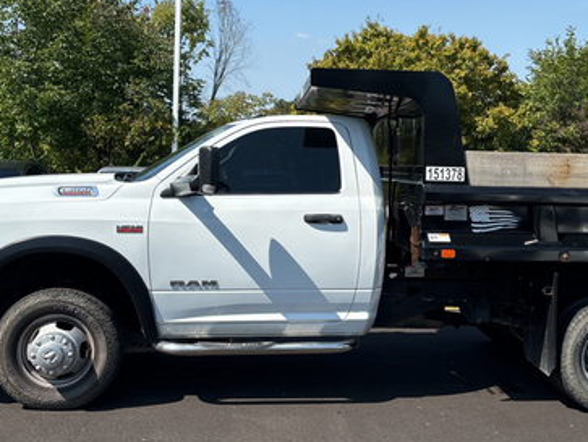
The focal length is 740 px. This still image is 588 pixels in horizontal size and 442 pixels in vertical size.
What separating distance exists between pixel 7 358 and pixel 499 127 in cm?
2166

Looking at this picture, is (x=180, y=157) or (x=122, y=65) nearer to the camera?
(x=180, y=157)

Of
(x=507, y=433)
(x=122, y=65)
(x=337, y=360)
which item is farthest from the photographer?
(x=122, y=65)

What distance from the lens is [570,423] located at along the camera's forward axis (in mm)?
4992

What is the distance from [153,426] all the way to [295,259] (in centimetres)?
139

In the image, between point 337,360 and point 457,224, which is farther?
point 337,360

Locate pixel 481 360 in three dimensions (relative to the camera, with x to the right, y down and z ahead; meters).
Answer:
(1.70, 1.26, 6.65)

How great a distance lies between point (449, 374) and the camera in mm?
6181

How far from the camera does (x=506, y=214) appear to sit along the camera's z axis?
198 inches

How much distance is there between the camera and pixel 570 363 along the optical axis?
16.9 ft

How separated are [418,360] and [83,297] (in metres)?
3.02

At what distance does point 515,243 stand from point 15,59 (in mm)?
14470

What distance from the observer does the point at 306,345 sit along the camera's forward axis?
5.09 meters

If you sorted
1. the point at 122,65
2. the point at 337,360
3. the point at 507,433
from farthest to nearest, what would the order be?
the point at 122,65
the point at 337,360
the point at 507,433

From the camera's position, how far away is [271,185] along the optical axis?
5.17 m

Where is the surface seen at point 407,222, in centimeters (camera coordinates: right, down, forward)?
(84, 1, 546)

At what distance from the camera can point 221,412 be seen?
5209mm

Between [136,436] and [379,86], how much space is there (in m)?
2.75

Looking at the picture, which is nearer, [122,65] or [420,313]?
[420,313]

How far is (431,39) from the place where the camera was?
1036 inches

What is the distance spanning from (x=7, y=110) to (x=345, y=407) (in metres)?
13.9

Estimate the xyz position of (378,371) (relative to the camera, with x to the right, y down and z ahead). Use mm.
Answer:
(708, 1254, 6239)

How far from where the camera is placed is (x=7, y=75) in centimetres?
1634
